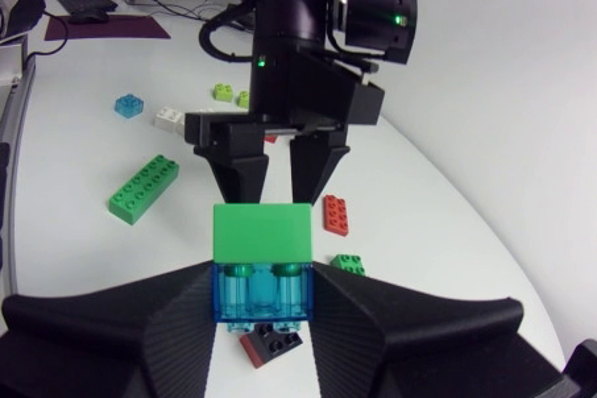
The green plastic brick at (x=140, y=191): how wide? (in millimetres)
34 millimetres

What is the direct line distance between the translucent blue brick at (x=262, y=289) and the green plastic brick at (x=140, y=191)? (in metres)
0.239 metres

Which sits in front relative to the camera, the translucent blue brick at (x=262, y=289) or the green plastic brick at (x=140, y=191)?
The translucent blue brick

